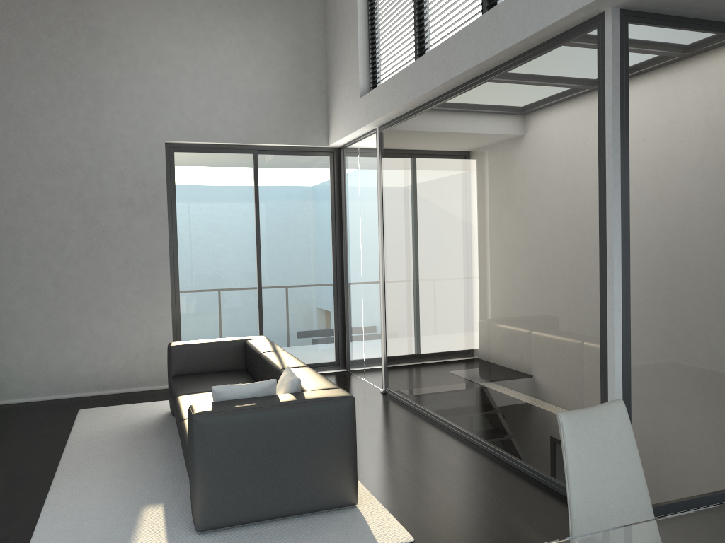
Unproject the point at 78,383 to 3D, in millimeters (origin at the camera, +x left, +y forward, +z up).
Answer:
(2988, 6600, -1180)

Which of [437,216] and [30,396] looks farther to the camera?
[30,396]

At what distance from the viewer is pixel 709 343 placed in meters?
3.51

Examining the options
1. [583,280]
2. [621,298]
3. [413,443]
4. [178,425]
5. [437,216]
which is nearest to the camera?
[621,298]

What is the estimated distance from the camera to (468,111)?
4617mm

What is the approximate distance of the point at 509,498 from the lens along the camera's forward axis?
3.70 meters

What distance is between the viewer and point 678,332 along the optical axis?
11.3 feet

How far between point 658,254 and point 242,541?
2660 millimetres

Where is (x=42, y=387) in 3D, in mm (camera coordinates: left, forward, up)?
(3309, 6486, -1196)

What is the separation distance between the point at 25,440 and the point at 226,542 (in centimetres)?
279

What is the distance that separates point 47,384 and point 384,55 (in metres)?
4.79

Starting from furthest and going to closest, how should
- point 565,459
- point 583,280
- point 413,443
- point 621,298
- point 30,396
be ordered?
point 30,396 → point 413,443 → point 583,280 → point 621,298 → point 565,459

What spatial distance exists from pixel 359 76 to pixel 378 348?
2801 mm

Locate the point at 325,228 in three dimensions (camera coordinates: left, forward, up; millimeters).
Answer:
(449, 7586, 526)

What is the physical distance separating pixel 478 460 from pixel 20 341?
4.79 meters

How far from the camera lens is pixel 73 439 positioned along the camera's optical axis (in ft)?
16.6

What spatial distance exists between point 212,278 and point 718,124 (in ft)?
17.3

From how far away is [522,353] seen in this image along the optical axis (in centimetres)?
409

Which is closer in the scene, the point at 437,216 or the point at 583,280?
the point at 583,280

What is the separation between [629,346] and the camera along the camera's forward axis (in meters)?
3.31

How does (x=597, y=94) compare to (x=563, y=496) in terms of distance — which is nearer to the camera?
(x=597, y=94)

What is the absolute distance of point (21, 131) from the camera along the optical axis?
6.35 meters

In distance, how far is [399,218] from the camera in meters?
5.90
